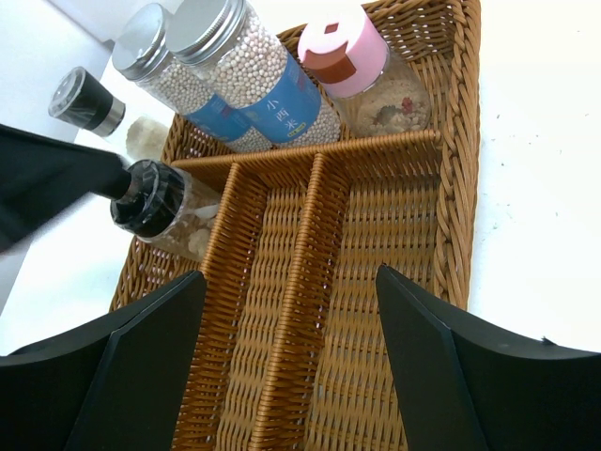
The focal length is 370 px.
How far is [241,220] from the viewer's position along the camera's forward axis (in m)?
0.321

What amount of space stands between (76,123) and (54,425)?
1.382ft

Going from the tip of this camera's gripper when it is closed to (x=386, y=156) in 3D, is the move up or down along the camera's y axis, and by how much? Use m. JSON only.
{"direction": "up", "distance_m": 0.069}

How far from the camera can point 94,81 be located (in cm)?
39.2

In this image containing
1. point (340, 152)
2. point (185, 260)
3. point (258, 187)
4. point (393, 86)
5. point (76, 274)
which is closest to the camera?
point (393, 86)

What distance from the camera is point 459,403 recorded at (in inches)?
2.84

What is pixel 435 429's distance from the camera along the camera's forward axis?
3.38 inches

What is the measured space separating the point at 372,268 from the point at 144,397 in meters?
0.200

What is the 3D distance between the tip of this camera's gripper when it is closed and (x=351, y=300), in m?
0.134

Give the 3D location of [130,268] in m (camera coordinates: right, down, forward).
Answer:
(-0.159, 0.036, 0.339)

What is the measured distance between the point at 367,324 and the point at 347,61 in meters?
0.171

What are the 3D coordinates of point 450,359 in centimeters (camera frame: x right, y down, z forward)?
(3.1, 2.7, 7.6)

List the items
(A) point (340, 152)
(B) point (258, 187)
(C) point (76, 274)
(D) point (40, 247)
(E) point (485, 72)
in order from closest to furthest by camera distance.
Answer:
(A) point (340, 152) < (E) point (485, 72) < (B) point (258, 187) < (C) point (76, 274) < (D) point (40, 247)

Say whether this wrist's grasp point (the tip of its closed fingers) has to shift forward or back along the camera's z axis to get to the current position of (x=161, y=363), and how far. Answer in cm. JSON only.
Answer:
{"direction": "back", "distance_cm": 4.6}

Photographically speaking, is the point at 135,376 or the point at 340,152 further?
the point at 340,152

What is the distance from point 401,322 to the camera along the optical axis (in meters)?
0.113

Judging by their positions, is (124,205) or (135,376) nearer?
(135,376)

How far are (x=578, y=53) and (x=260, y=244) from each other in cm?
28.0

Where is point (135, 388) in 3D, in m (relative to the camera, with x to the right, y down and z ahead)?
(-0.040, 0.039, 0.089)

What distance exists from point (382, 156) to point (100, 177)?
0.601 ft

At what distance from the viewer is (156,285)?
0.355m

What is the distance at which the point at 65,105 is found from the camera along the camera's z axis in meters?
0.379

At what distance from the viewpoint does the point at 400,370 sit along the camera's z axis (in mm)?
116

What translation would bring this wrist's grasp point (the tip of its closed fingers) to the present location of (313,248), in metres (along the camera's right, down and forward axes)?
(0.013, -0.005, 0.110)

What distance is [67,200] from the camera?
8.16 inches

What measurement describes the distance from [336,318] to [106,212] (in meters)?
0.397

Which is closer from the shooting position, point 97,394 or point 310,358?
point 97,394
